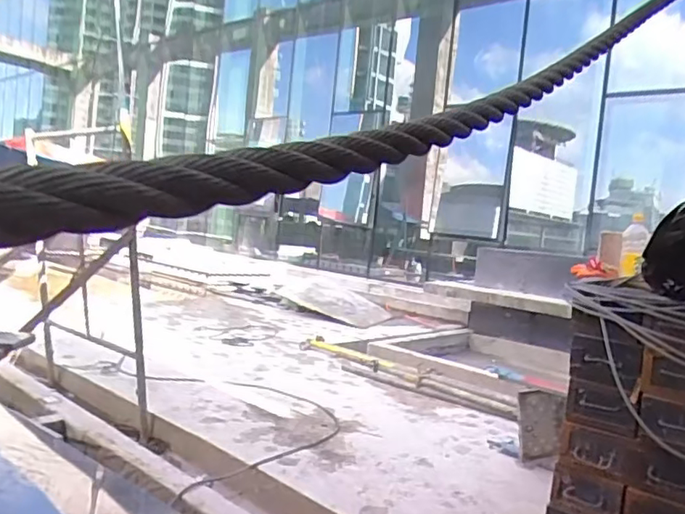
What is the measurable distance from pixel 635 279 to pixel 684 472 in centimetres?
57.2

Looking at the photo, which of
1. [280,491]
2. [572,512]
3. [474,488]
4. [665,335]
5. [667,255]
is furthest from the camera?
[474,488]

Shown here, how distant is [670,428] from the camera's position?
162.4 cm

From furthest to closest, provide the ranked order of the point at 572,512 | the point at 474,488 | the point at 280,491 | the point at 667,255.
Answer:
the point at 474,488 > the point at 280,491 > the point at 572,512 > the point at 667,255

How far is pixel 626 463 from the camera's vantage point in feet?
5.615

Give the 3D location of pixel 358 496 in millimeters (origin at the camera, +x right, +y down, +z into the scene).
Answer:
(73, 1064, 2565)

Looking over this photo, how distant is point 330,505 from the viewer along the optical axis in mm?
2413

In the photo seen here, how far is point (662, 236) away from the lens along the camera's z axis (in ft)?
4.180

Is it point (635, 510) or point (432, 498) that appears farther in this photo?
point (432, 498)

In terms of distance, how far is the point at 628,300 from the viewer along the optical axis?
1692mm

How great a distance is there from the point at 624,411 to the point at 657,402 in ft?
0.349

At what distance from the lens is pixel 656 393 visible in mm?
1645

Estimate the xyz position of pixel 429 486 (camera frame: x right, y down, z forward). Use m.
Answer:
(0.417, 1.088, 2.707)

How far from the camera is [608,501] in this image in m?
1.738

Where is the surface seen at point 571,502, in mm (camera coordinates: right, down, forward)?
(736, 789, 1803)

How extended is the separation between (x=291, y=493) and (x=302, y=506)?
84 mm

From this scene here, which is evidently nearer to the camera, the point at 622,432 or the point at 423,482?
the point at 622,432

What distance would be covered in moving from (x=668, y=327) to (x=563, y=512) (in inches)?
27.30

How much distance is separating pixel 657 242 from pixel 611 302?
49.7 centimetres

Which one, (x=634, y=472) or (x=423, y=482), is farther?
(x=423, y=482)

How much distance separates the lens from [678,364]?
161.7cm

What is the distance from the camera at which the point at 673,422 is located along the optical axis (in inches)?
63.80

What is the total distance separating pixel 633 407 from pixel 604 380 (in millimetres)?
115
